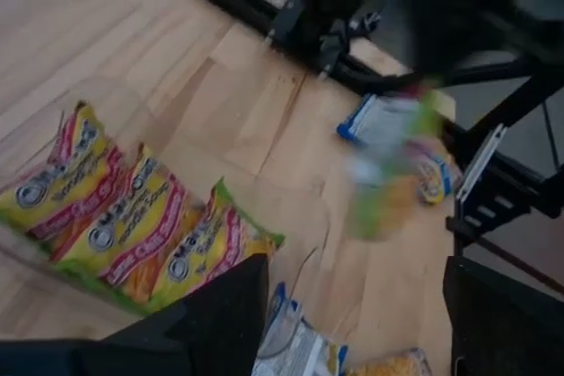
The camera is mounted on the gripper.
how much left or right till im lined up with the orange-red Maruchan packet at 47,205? left by 225 mm
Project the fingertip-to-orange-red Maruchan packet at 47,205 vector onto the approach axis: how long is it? 166 mm
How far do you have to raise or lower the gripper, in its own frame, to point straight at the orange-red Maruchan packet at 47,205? down by 37 mm
